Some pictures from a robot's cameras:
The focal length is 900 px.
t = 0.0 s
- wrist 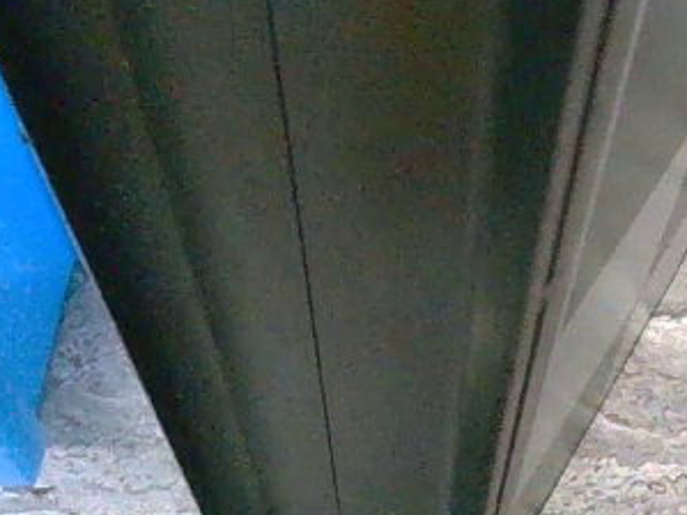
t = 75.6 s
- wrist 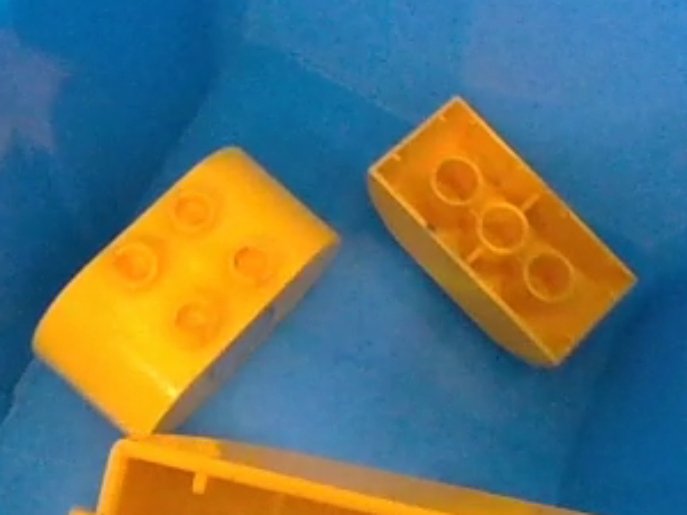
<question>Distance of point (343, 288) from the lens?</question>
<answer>22.8 centimeters</answer>
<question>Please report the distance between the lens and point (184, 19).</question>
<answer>19.4 centimeters</answer>
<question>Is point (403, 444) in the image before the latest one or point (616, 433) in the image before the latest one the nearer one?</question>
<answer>Point (403, 444) in the image before the latest one</answer>
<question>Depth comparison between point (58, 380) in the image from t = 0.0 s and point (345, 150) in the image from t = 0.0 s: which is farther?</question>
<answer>Point (58, 380) in the image from t = 0.0 s</answer>
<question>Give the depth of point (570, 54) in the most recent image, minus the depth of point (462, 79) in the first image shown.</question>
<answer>13.0 centimeters</answer>
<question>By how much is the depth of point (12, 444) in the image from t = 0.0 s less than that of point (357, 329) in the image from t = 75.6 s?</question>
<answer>9.4 centimeters</answer>
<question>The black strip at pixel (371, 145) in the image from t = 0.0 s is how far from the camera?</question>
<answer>5.9 centimeters</answer>
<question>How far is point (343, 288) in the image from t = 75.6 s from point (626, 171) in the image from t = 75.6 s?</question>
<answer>7.5 centimeters</answer>
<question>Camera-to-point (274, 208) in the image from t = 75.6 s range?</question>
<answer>19.4 centimeters</answer>
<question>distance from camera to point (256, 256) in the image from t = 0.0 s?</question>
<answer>7.7 centimeters</answer>
